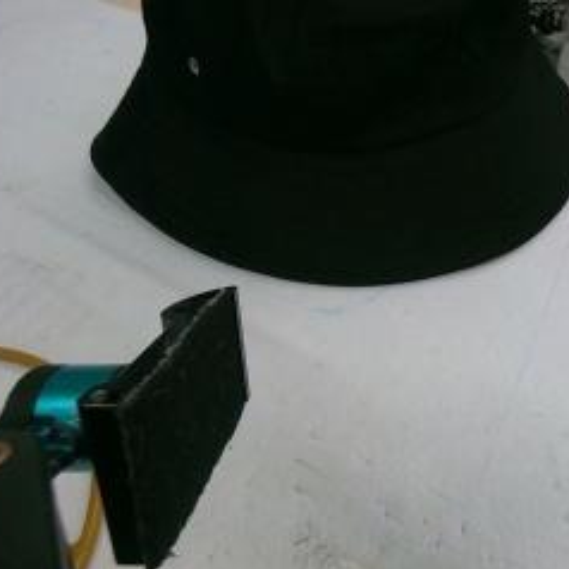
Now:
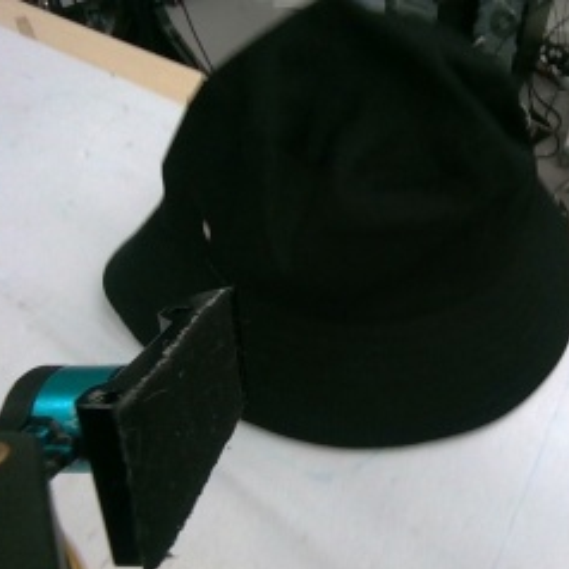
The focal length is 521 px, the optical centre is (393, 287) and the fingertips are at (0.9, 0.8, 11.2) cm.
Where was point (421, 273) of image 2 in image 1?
[420, 85]
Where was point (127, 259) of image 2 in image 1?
[114, 124]
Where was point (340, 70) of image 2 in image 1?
out of view
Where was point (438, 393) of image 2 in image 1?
[447, 224]
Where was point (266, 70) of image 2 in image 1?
out of view
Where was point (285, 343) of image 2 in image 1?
[284, 184]
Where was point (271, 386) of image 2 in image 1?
[272, 231]
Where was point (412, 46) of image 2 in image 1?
out of view
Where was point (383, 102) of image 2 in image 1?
out of view
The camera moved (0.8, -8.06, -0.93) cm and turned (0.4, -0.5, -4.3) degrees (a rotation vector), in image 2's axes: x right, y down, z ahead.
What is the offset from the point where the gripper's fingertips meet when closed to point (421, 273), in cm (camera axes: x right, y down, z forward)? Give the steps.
Match in image 1: (420, 85)
Lens distortion: small
Corrected for the turn = (420, 85) rotated by (-0.4, 0.5, 4.3) degrees = (439, 92)
Shift in y = 92 - 273 = -181 px
Pixels from centre = 92 - 287 = -195 px
Depth = (focal length · move down - pixels from centre · move ahead) / shift = (521 · (-8.06) - (-195) · (-0.93)) / (-181) = (-4199.26 - 181.35) / (-181) = -4380.61 / (-181) = 24.2 cm
Right of the camera = (x - centre x) · depth / focal length = (421 - 393) · 24.2 / 521 = 1.3 cm
Down from the camera = (y - centre y) · depth / focal length = (273 - 287) · 24.2 / 521 = -0.7 cm
From the fingertips = (right, down, depth) - fingertips = (1.3, -0.7, 24.2) - (0.9, 0.8, 11.2) = (0.4, -1.5, 13.0) cm
Would closing now pinch that exact spot? no
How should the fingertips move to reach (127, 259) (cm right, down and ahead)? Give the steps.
Match in image 1: (114, 124)
Lens distortion: small
Corrected for the turn = (114, 124) rotated by (-0.4, 0.5, 4.3) degrees = (133, 109)
Shift in y = 109 - 259 = -150 px
Pixels from centre = 109 - 287 = -178 px
Depth = (focal length · move down - pixels from centre · move ahead) / shift = (521 · (-8.06) - (-178) · (-0.93)) / (-150) = (-4199.26 - 165.54) / (-150) = -4364.8 / (-150) = 29.1 cm
Right of the camera = (x - centre x) · depth / focal length = (127 - 393) · 29.1 / 521 = -14.9 cm
Down from the camera = (y - centre y) · depth / focal length = (259 - 287) · 29.1 / 521 = -1.6 cm
From the fingertips = (right, down, depth) - fingertips = (-14.9, -1.6, 29.1) - (0.9, 0.8, 11.2) = (-15.8, -2.4, 17.9) cm
Would closing now pinch that exact spot? no
